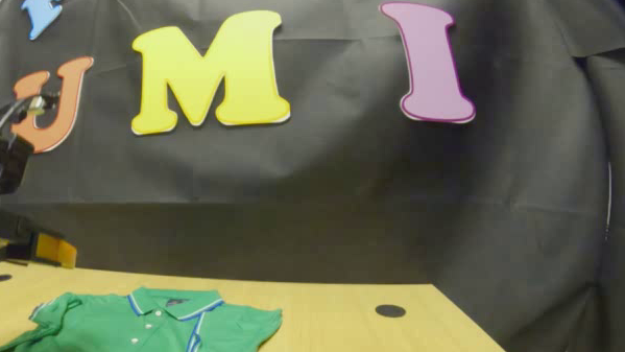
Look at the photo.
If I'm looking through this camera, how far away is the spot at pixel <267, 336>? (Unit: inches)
Looks like 15.6 inches.
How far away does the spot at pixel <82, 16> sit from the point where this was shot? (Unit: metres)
The depth is 0.709 metres.
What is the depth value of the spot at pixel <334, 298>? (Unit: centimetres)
It's about 56.9 centimetres away.
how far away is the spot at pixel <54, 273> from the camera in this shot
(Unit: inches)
Its depth is about 22.6 inches.
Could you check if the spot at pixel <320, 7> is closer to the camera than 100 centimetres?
Yes.
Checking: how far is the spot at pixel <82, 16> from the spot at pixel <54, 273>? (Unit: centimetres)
~84.6 centimetres
